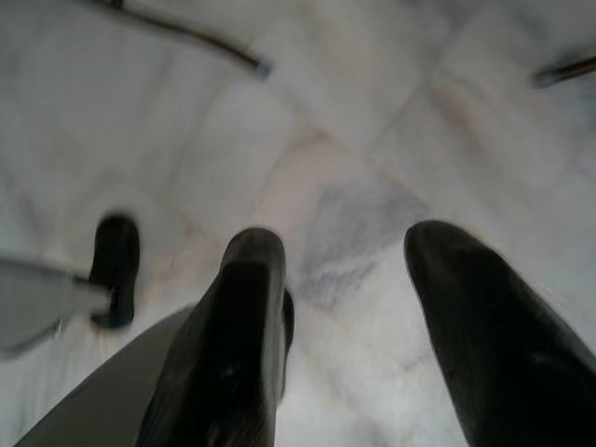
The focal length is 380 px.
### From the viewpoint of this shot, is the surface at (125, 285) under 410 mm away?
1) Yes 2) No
2

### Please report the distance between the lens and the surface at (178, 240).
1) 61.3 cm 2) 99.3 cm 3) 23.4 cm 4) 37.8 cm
1

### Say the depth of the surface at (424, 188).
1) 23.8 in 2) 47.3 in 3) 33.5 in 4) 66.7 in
1

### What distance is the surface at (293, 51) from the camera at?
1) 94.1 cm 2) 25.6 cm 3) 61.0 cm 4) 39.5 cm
3

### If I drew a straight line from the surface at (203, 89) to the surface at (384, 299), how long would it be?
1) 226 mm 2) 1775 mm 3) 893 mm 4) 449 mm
4

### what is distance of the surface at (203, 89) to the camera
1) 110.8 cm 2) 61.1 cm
2

